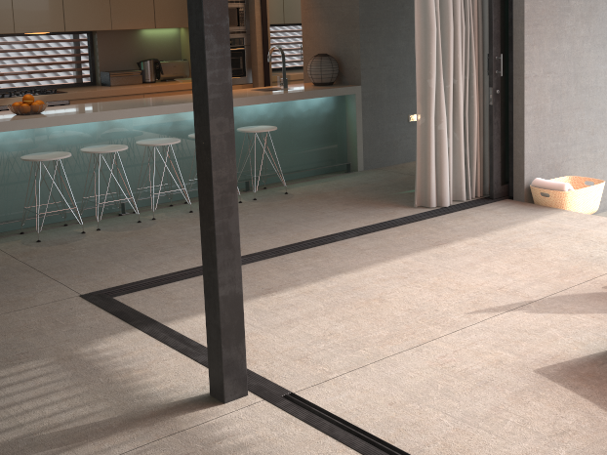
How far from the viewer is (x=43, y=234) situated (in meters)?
7.00

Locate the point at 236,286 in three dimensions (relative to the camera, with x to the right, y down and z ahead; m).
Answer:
(-0.28, 0.25, 3.80)

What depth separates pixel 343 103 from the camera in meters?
8.99

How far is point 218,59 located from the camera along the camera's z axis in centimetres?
355

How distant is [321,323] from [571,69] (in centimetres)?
406

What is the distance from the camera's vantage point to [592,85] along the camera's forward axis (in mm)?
7763

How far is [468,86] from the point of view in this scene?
24.1 feet

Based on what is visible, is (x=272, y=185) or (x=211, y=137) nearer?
(x=211, y=137)

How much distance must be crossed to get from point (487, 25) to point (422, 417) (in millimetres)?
4532

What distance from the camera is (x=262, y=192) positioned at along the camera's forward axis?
323 inches

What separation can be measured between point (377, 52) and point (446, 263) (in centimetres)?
378

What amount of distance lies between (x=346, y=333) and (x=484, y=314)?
0.79m

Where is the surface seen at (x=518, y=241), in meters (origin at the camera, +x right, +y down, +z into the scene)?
(1.56, 0.11, 6.21)

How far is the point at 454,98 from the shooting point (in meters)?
7.24

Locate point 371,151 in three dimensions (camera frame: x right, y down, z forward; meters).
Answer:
(0.72, -0.80, 9.12)

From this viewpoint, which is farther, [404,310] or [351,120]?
[351,120]

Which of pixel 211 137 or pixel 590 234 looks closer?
pixel 211 137

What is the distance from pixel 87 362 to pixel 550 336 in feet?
7.65

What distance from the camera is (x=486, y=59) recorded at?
7.34m

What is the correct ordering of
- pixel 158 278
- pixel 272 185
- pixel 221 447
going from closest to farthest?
pixel 221 447 → pixel 158 278 → pixel 272 185

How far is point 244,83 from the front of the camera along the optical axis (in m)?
10.4

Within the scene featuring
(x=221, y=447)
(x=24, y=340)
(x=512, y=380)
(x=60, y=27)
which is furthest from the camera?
(x=60, y=27)

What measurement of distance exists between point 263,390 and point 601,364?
62.8 inches
